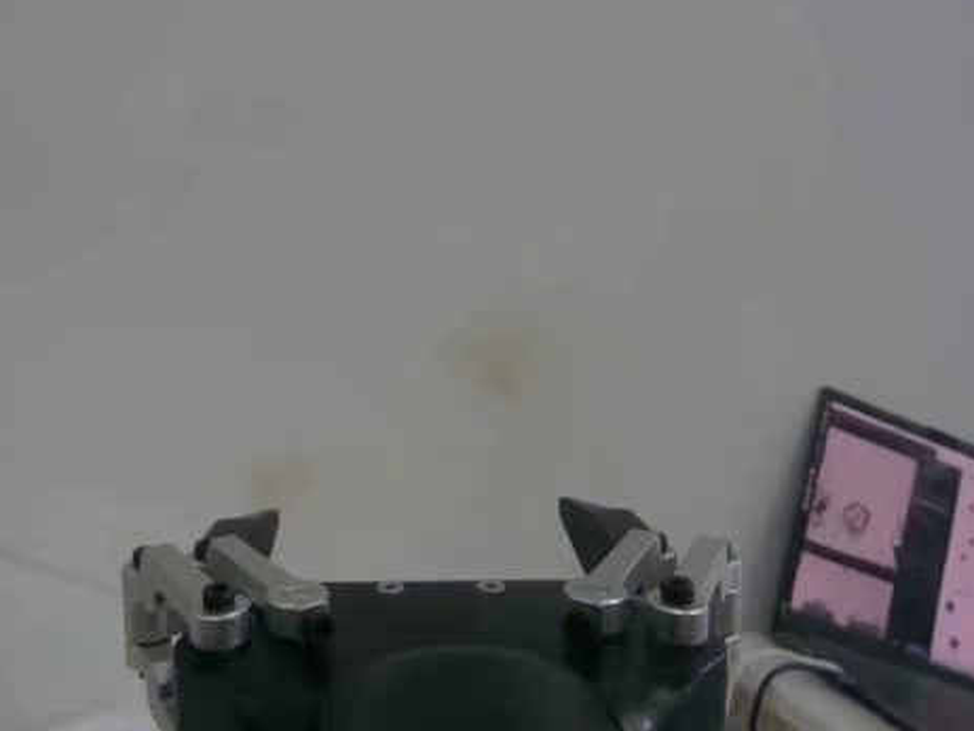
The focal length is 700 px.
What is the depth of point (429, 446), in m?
0.661
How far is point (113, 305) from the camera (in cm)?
62.0
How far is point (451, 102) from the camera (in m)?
0.657
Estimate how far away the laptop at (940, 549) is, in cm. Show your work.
Physical size ≈ 26.7 cm
Endpoints: (911, 693), (963, 441)
Size in the image = √((963 - 911)² + (693 - 441)²) = 257 px
Depth = focal length · physical size / size in the image = 700 · 26.7 / 257 = 72.7 cm
